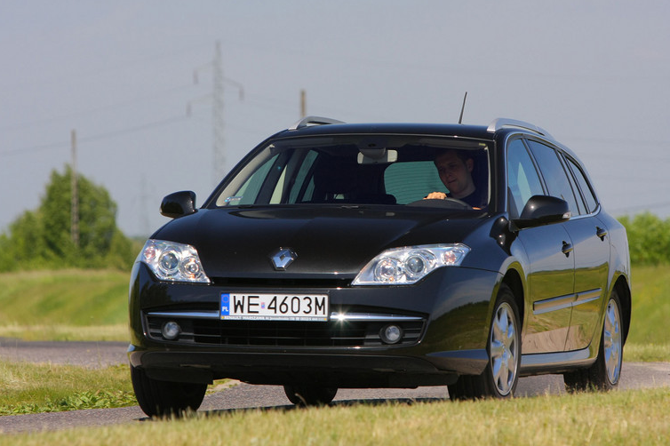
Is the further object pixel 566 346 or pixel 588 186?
pixel 588 186

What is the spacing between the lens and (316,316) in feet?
42.2

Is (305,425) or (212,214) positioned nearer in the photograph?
(305,425)

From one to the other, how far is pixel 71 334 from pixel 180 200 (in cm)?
4368

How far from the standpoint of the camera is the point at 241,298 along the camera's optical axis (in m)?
13.0

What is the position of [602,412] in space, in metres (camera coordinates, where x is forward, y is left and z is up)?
(12.83, -1.41, -1.01)

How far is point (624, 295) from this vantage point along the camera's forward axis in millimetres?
20145

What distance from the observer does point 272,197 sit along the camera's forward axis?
16781mm

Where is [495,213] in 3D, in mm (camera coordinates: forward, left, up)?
(14736, -976, 57)

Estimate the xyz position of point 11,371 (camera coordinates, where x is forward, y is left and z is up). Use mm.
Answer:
(22869, 3052, -1406)

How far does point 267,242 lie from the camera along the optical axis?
43.9 ft

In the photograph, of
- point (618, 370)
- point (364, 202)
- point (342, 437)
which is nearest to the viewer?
point (342, 437)

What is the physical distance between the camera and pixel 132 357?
14.0 meters

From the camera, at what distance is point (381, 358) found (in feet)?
42.5

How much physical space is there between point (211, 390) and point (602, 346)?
12.5 feet

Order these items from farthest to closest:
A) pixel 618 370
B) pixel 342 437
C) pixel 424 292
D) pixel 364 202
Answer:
pixel 618 370
pixel 364 202
pixel 424 292
pixel 342 437

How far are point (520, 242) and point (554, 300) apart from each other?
4.31 ft

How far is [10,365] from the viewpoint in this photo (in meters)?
24.8

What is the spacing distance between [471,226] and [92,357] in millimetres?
18828

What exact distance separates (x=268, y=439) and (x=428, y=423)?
1386mm

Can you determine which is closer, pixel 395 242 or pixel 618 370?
pixel 395 242

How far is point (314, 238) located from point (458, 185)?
98.5 inches

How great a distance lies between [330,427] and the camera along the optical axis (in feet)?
36.4
